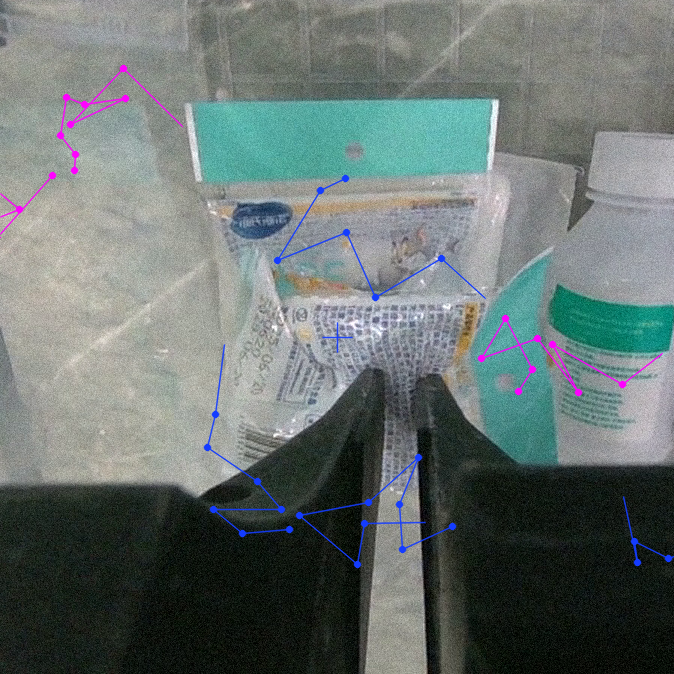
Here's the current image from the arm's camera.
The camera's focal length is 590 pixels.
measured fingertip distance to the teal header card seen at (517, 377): 1.1 inches.
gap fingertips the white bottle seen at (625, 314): 2.5 inches.
